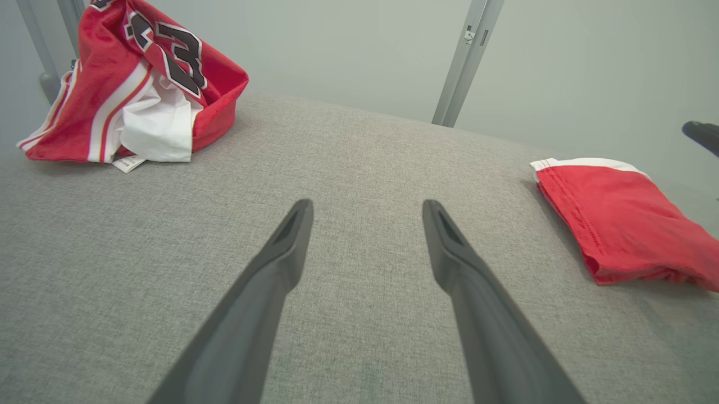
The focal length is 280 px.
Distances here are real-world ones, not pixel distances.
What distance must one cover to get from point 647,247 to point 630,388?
0.113 m

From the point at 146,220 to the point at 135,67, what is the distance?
133mm

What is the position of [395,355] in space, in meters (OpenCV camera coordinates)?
(0.022, 0.095, 0.159)

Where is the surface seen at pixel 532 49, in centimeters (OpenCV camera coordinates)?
(40.2, -33.3, 61.3)

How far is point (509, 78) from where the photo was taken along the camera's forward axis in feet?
2.173

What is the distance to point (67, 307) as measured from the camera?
146mm

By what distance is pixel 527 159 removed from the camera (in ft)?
1.234

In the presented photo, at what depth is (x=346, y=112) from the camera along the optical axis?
15.31 inches

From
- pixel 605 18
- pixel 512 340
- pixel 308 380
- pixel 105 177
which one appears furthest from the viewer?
pixel 605 18

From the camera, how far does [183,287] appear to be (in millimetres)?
167

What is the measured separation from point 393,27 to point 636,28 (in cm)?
53.6

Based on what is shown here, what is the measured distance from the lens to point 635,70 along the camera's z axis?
0.610 metres

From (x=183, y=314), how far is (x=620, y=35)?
906mm

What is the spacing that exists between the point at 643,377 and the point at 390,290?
0.578ft

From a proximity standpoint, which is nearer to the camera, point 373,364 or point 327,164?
point 373,364

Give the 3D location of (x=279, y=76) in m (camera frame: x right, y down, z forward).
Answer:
(-0.202, -0.301, 0.697)

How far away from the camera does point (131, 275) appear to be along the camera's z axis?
16.5 cm

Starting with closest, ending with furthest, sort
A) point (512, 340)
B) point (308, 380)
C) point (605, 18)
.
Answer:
point (512, 340), point (308, 380), point (605, 18)

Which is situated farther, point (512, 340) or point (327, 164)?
point (327, 164)

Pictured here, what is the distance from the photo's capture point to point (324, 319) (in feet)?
0.546

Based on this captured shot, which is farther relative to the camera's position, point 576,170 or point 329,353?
point 576,170

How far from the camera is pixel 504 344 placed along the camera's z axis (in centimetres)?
6.0

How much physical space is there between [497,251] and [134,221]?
282 mm
